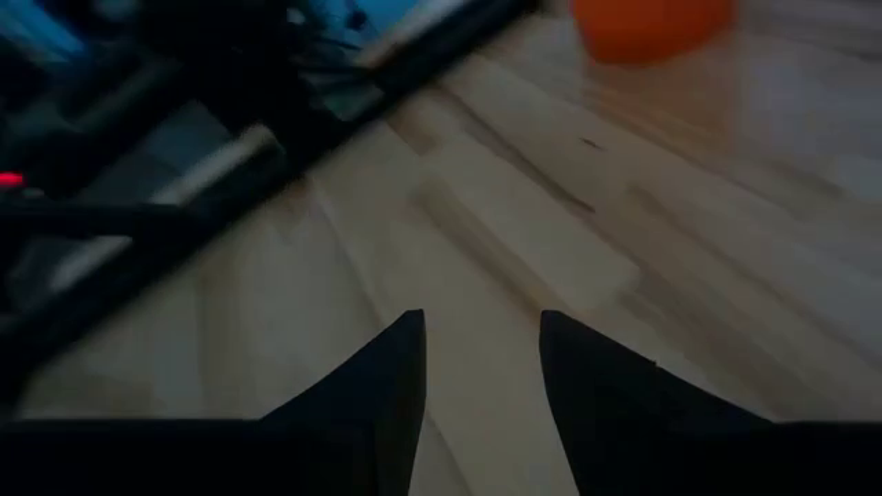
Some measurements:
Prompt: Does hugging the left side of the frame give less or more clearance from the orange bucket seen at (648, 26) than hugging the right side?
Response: More.

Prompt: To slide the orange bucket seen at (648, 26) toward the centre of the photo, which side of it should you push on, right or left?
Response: Right.

